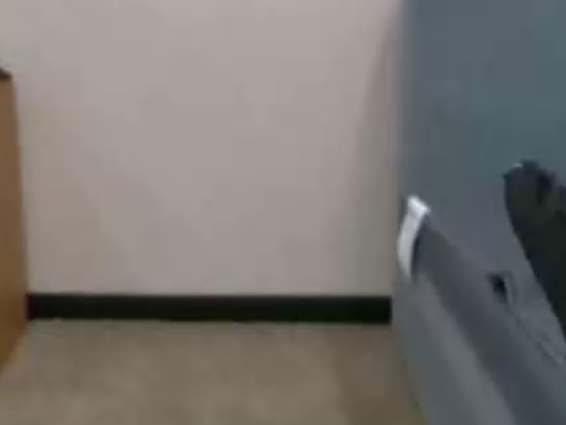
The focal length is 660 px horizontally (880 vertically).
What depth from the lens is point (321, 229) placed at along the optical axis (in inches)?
57.60

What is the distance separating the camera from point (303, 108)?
1.409 metres

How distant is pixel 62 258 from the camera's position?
1.433 metres

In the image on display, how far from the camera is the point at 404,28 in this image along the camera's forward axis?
1.318 meters

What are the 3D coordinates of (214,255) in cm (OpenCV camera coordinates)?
(-15.7, 7.3, 145.7)

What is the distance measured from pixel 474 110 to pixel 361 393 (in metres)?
0.442

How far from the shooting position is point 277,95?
1400 millimetres

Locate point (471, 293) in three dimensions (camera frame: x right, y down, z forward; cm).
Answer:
(22.3, 7.3, 84.4)

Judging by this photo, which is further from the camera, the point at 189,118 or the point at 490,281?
the point at 189,118

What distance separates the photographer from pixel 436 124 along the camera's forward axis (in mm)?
1254

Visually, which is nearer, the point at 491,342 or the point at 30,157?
the point at 491,342

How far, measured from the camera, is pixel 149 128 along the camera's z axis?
54.91 inches

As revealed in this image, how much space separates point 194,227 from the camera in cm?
144.2

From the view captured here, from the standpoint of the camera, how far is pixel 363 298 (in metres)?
1.496

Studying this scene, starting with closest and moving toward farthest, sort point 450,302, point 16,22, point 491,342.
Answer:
point 491,342 → point 450,302 → point 16,22

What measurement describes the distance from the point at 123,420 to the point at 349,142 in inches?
25.31

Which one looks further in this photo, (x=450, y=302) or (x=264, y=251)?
(x=264, y=251)

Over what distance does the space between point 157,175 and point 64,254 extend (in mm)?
257

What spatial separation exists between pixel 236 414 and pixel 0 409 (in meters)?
0.435

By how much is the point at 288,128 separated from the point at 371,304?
34.8cm

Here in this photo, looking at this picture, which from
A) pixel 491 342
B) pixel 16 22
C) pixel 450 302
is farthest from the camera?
pixel 16 22

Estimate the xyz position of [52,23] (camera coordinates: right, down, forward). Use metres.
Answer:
(-0.498, -0.308, 1.339)

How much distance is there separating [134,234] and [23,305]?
0.278 m
